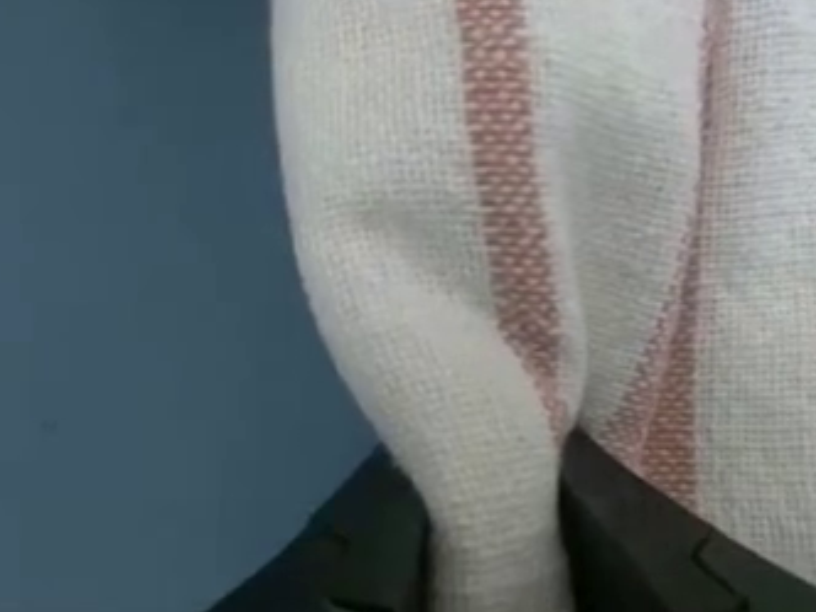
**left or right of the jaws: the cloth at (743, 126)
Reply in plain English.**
Measured against the claw, the cloth at (743, 126) lies right.

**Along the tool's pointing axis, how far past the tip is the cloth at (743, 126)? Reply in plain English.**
The axial distance from the jaws to the cloth at (743, 126) is 2.3cm.

